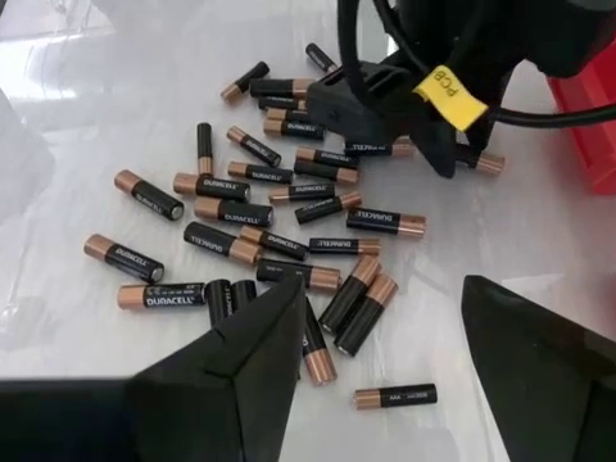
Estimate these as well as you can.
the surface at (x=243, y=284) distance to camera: 243 mm.
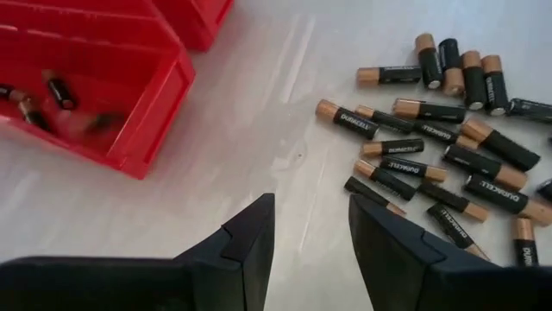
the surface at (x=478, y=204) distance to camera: 184 mm.
